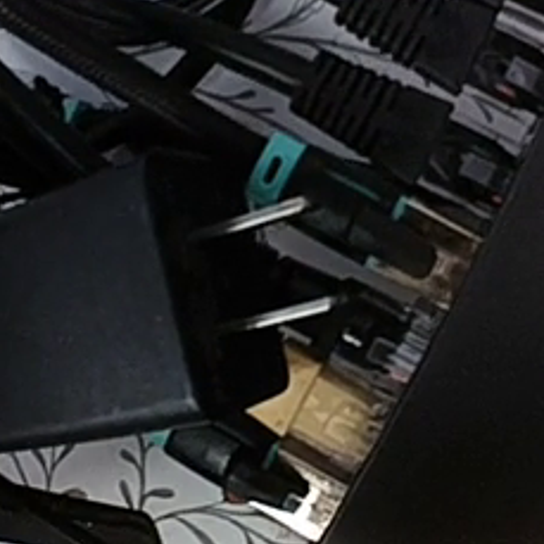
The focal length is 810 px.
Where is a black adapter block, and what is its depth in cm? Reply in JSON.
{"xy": [79, 314], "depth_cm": 10.1}
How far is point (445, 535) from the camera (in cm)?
10.5
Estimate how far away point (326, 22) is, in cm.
17.4
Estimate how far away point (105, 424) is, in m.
0.10
